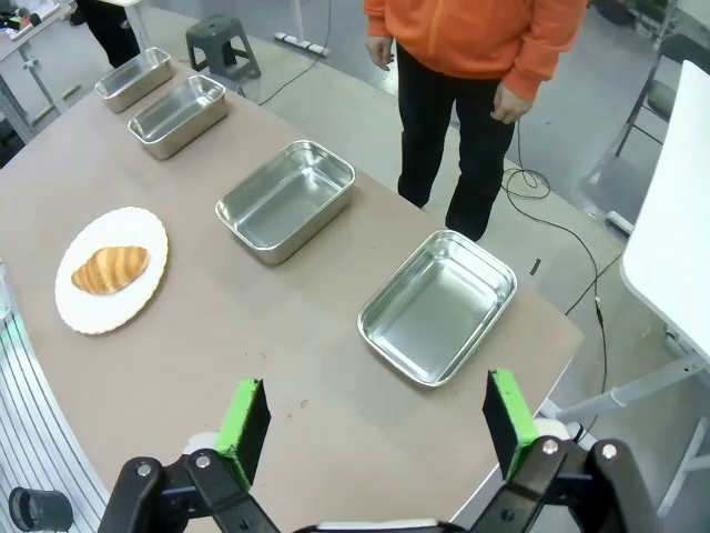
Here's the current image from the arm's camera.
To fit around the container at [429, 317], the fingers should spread 5.4 inches.
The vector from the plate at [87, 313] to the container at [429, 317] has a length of 19.9 inches.
